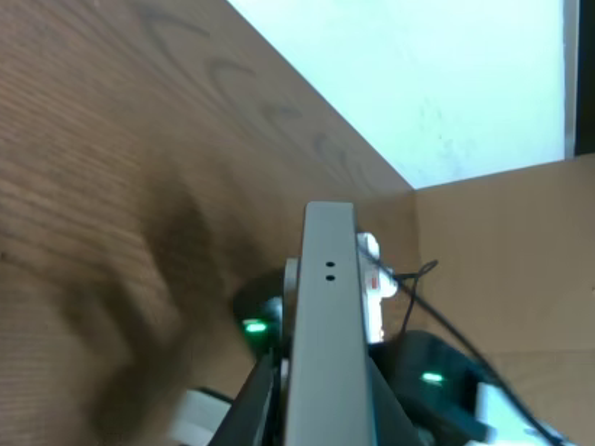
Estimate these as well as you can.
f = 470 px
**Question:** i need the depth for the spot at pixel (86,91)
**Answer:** 14.0 inches

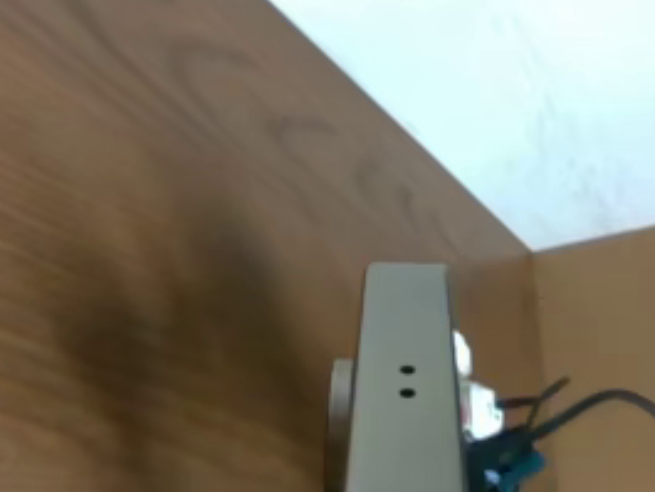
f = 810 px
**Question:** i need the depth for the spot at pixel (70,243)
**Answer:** 15.9 inches

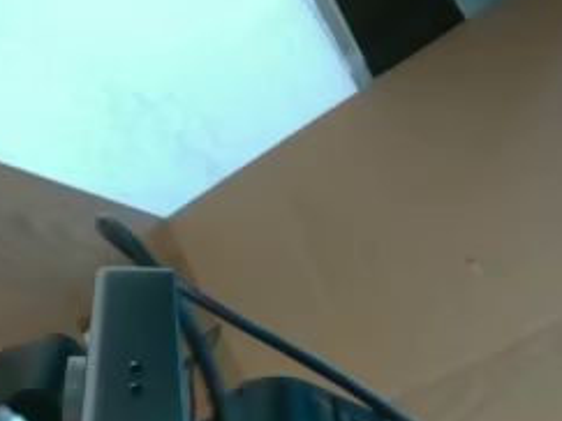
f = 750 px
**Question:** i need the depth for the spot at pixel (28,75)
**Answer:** 27.3 inches

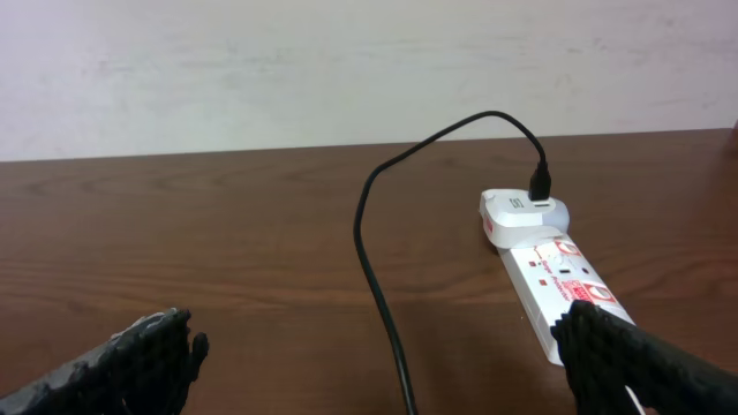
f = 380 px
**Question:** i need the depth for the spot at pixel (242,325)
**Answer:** 12.2 inches

